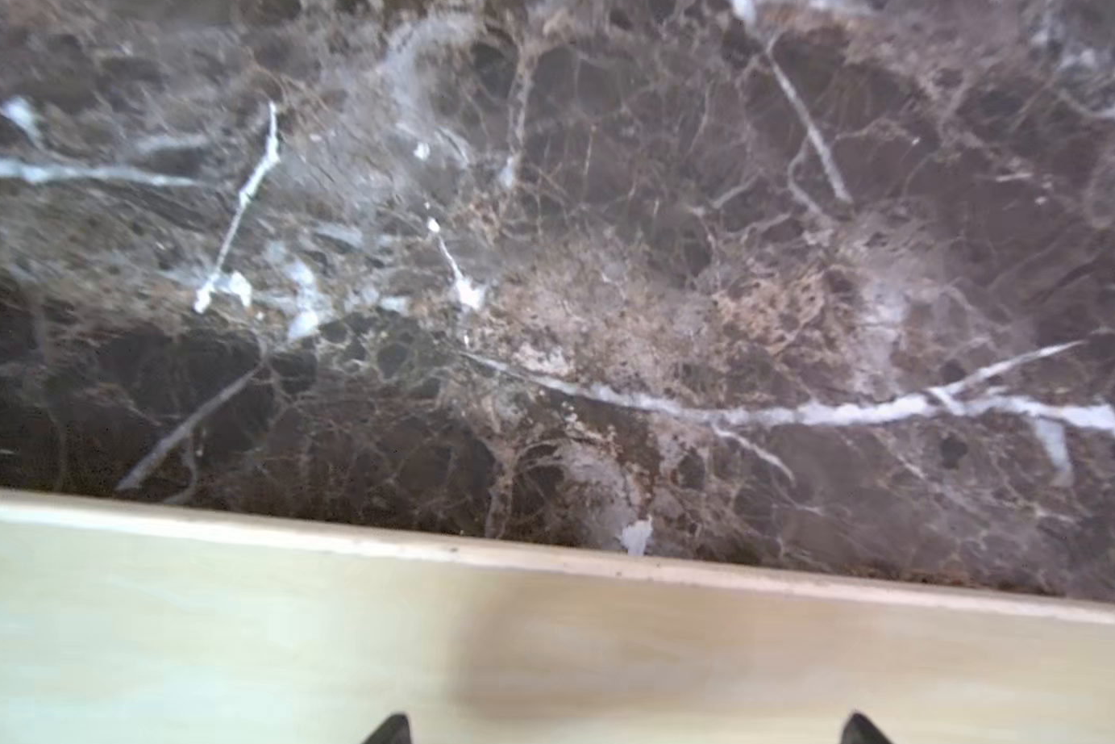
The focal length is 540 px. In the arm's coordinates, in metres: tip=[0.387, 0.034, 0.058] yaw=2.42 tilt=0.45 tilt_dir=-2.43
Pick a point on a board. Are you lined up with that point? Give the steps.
Board: at (125, 672)
Spot straight below the gripper: (629, 580)
Gap right in the picture ≈ -0.124 m
Gap up in the picture ≈ -0.018 m
Picture right, in the arm's axes = (cos(yaw), sin(yaw)) = (cos(2.42), sin(2.42)) = (-0.751, 0.661)
Picture up, in the arm's axes = (-sin(yaw), cos(yaw)) = (-0.661, -0.751)
Move = gap right · picture right + gap up · picture up = -0.124 · (-0.751, 0.661) + (-0.018) · (-0.661, -0.751) = (0.105, -0.068) m
New position = tip + move = (0.387, 0.034) + (0.105, -0.068) = (0.492, -0.034) m
Length of the move = √(0.105² + (-0.068)²) = 0.125 m
Lined up (within 0.02 m)? 0.125 ≥ 0.02, so no
